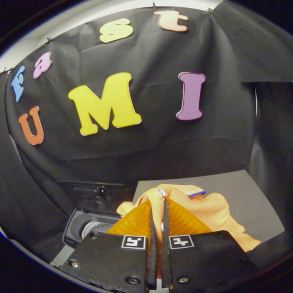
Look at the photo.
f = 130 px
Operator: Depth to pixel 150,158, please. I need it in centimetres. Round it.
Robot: 73 centimetres
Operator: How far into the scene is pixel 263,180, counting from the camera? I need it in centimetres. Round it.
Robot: 51 centimetres
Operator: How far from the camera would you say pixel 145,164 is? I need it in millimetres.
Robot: 754 millimetres
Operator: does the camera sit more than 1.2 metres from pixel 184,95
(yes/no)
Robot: no
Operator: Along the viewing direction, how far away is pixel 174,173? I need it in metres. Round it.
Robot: 0.78 metres
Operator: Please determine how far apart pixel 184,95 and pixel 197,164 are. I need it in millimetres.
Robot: 461 millimetres
